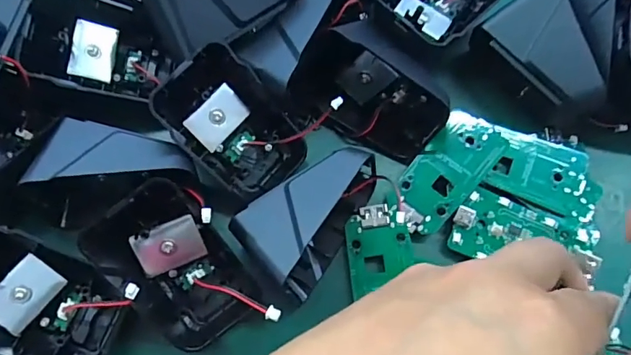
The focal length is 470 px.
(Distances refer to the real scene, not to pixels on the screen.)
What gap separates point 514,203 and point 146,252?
16.6cm

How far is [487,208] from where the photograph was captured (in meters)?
0.222

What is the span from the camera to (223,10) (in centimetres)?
20.8

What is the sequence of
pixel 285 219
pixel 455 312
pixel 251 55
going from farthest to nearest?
pixel 251 55
pixel 285 219
pixel 455 312

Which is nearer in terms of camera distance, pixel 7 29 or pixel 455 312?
pixel 455 312

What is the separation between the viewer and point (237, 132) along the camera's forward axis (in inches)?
8.89

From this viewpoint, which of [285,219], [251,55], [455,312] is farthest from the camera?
[251,55]

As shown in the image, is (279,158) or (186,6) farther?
(279,158)

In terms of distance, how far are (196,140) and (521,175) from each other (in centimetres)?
15.4

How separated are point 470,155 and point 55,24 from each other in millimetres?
203

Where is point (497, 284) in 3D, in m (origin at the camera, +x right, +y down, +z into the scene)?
(0.048, 0.028, 0.125)

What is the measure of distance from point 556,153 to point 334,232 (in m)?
0.112

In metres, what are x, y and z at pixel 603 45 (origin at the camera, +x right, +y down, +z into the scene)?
(0.134, -0.062, 0.220)

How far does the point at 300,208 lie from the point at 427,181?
0.071m

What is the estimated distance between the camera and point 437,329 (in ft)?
0.385

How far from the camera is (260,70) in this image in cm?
21.0

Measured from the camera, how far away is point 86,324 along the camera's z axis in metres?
0.203

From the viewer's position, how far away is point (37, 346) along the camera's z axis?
0.193 m

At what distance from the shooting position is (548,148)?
0.745ft

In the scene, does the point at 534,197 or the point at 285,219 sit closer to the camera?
the point at 285,219

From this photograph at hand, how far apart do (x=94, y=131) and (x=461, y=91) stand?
7.26 inches

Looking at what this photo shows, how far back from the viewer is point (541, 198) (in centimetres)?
22.2

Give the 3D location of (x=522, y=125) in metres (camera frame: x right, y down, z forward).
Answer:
(0.108, -0.027, 0.247)
